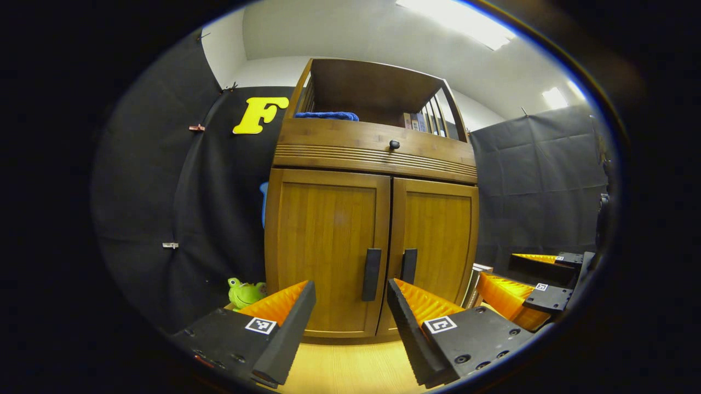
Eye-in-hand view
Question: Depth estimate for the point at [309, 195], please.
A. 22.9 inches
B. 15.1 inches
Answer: B

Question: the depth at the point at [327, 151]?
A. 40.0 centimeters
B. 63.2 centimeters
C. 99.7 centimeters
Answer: A

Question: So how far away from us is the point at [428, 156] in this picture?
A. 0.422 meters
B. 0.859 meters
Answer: A

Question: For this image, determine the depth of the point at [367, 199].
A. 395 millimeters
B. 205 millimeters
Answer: A

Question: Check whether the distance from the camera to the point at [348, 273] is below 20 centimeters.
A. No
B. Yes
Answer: A

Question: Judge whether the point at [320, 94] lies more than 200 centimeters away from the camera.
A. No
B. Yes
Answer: A

